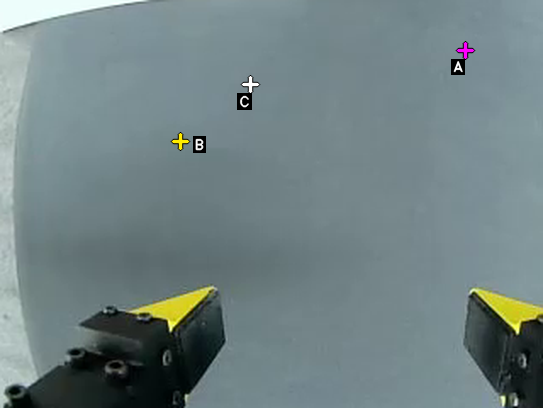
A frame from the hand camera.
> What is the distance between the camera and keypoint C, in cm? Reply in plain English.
It's roughly 29.9 centimeters from the lens.
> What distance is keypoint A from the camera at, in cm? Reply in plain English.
Around 29.1 centimeters.
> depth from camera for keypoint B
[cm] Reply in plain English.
About 29.9 centimeters from the camera.
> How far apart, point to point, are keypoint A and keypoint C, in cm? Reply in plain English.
Around 21.2 centimeters.
